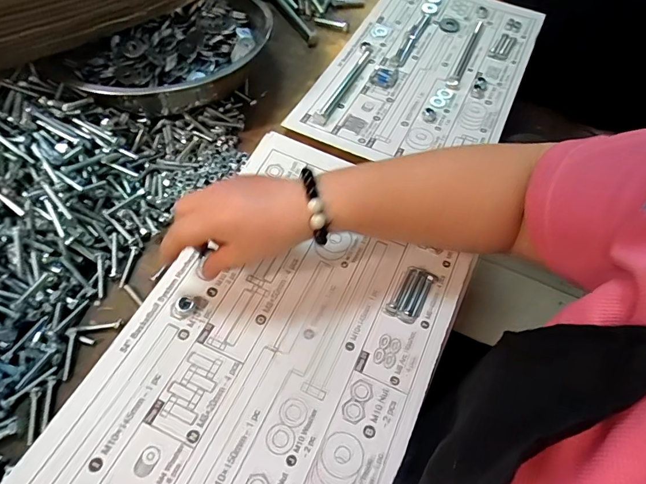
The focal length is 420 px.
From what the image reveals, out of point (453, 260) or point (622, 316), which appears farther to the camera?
point (453, 260)

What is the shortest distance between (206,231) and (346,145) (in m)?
0.24

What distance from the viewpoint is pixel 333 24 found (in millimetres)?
610

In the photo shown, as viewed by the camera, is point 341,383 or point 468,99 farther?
point 468,99

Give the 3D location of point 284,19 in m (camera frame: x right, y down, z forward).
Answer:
(-0.055, -0.324, 0.615)

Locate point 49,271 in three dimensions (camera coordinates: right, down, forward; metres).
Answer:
(-0.238, 0.026, 0.380)

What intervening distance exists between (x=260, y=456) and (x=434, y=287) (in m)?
0.19

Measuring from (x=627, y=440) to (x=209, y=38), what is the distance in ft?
1.85

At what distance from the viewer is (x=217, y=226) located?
0.30 meters

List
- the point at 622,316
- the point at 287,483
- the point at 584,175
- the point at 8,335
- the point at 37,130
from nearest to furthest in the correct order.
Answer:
the point at 622,316 → the point at 584,175 → the point at 287,483 → the point at 8,335 → the point at 37,130

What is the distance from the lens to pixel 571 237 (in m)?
0.26

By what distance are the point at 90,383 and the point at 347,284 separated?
215 millimetres

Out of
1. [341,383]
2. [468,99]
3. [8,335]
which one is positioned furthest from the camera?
[468,99]

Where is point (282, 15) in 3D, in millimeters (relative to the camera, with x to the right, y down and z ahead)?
(-58, -332, 619)

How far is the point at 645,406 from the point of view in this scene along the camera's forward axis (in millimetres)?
167

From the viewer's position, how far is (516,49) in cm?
60.1

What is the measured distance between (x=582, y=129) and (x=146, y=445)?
42.47 inches

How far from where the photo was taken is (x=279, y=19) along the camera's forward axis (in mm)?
617

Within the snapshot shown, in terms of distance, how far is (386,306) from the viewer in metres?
0.36

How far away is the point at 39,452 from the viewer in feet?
0.99

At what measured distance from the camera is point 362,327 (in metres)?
0.35

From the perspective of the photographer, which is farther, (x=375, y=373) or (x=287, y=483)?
(x=375, y=373)

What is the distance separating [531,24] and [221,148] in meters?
0.50
